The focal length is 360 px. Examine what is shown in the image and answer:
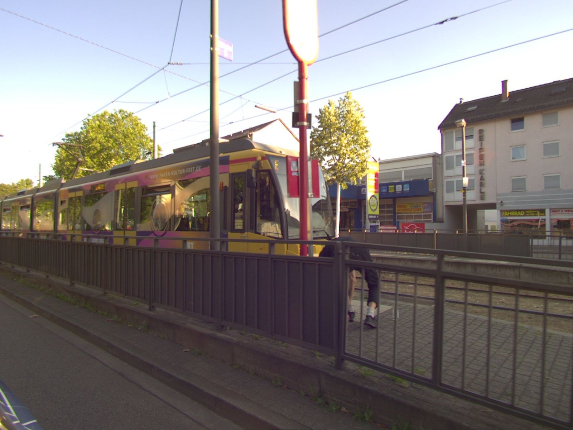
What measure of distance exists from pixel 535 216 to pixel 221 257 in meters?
33.9

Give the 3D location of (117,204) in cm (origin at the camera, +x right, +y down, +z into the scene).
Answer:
(-545, -33, 1143)

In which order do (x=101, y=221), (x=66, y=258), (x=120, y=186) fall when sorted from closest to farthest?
(x=66, y=258) < (x=120, y=186) < (x=101, y=221)

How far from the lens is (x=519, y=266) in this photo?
9.20 metres

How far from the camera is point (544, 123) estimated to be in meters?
31.8

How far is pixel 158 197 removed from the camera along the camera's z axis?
9.50 metres

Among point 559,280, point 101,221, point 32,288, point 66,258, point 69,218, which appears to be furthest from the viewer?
point 69,218

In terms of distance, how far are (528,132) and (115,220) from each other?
35305 mm

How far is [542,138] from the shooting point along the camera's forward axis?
104 feet

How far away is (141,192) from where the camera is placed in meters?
10.2

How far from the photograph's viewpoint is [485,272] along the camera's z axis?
31.9ft

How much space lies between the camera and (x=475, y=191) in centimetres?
3537

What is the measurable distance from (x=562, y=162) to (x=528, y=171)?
8.06ft

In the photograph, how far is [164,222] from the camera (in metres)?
9.32

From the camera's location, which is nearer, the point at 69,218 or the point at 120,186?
the point at 120,186

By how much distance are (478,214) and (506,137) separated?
51.5 ft

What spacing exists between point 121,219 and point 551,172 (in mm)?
34843

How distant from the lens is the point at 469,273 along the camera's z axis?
9.98 meters

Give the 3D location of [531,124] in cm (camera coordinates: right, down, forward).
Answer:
(2199, -786, 3230)

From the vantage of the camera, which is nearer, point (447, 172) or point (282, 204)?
point (282, 204)

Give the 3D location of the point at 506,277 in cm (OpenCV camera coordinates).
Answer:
(575, 159, 938)

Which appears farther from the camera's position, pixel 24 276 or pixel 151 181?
pixel 151 181

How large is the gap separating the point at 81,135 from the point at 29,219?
115 feet
